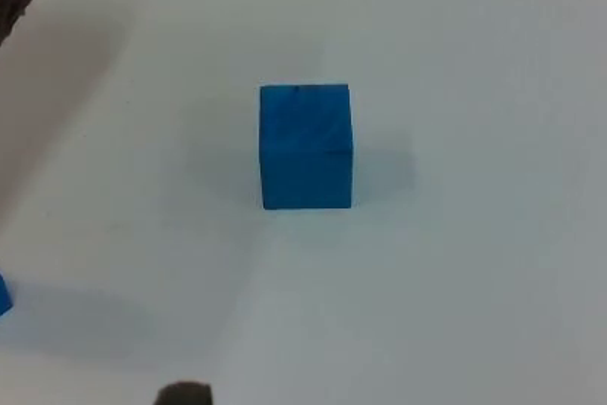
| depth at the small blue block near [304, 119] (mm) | 481 |
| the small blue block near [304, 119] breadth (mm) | 48 |
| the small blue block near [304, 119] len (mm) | 67 |
